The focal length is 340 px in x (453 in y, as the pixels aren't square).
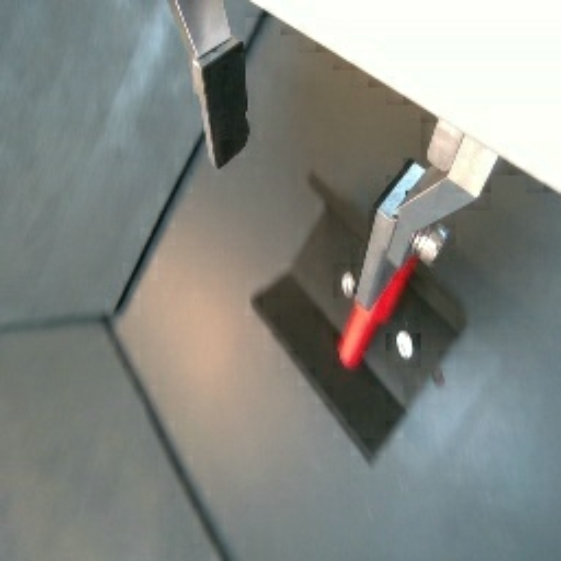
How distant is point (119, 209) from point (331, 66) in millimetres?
232

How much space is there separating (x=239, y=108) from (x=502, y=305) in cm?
18.7

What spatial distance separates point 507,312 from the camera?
215 mm

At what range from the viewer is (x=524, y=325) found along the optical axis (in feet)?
0.691

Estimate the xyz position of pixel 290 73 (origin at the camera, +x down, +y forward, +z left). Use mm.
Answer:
(-141, 309, -14)

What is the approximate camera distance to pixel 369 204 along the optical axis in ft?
0.865

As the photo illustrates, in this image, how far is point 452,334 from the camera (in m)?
0.223

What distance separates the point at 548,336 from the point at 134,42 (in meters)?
0.369

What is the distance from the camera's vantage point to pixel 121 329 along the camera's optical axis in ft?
1.239

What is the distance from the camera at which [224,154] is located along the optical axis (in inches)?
6.50

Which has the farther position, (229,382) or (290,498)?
(229,382)

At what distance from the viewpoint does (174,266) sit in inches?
13.83

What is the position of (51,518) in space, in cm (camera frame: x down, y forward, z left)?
(15.1, 28.6, 18.8)

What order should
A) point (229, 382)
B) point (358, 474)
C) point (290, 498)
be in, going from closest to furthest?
point (358, 474) < point (290, 498) < point (229, 382)

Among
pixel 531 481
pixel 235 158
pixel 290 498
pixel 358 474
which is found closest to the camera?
pixel 531 481

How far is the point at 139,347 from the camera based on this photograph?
0.363m

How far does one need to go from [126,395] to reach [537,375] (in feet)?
1.130

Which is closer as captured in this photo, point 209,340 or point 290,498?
point 290,498

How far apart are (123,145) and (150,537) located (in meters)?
0.271

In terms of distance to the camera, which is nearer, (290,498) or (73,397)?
(290,498)

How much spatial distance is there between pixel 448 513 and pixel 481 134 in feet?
0.731

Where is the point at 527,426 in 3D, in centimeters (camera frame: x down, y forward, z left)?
(6.7, 20.5, -15.3)

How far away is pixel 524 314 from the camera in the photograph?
0.211m
